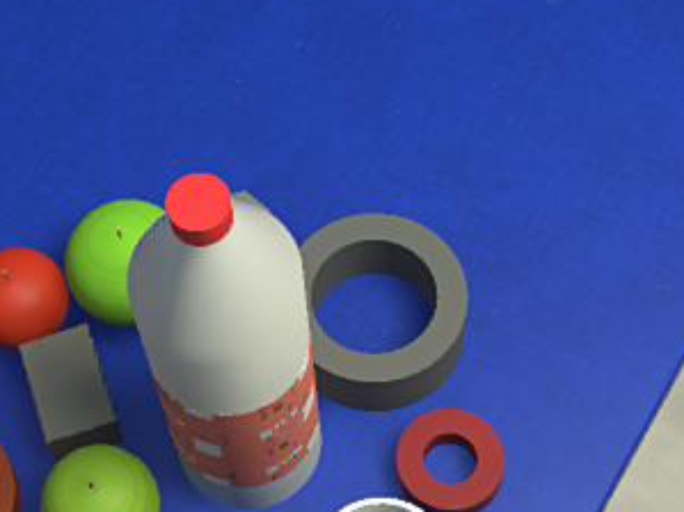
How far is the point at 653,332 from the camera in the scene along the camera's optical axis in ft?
3.69

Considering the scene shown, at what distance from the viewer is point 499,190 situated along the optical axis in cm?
117.1

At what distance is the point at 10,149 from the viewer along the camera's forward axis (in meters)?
1.20

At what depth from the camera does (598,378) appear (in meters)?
1.11

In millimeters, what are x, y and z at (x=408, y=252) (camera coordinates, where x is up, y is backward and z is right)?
(2, -1106, 40)

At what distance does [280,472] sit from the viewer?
1.04m

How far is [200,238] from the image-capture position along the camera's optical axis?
0.82m

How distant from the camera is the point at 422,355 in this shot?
3.510ft

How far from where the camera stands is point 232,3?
1.24 m

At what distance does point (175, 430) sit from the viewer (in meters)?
1.01
